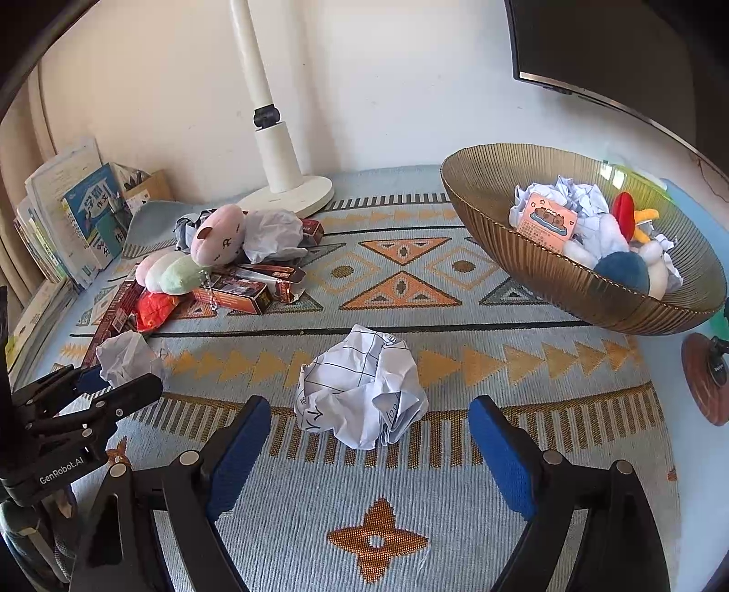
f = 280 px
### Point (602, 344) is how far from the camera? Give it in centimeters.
In camera coordinates, point (602, 344) has a depth of 14.5 centimeters.

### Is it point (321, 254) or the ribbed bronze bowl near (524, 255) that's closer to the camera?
Point (321, 254) and the ribbed bronze bowl near (524, 255) differ in depth, and the closer of them is the ribbed bronze bowl near (524, 255).

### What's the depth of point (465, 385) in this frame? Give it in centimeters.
Seen from the camera, point (465, 385) lies at a depth of 14.9 centimeters.

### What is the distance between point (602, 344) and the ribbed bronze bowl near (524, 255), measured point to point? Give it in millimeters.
The real-world distance between point (602, 344) and the ribbed bronze bowl near (524, 255) is approximately 101 millimeters.

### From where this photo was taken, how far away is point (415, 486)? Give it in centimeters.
Along the camera's viewing axis, point (415, 486) is 11.7 centimeters out.

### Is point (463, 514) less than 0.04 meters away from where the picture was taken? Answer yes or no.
no

